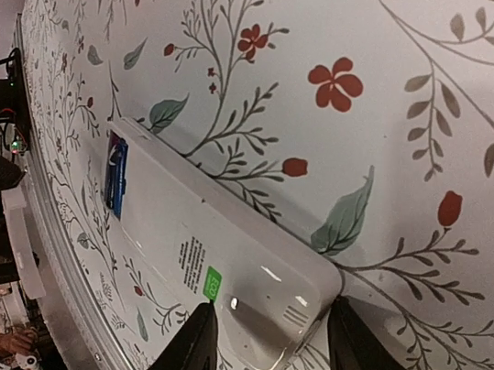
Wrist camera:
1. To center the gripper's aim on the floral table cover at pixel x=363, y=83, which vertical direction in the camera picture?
up
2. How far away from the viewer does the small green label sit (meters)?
0.102
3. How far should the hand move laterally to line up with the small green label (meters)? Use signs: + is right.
-0.020
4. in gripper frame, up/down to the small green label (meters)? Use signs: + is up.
0.005
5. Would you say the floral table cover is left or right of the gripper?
right
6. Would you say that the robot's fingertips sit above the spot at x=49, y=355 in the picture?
yes
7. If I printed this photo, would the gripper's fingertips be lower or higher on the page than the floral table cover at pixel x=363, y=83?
lower
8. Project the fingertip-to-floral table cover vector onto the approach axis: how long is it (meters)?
0.022
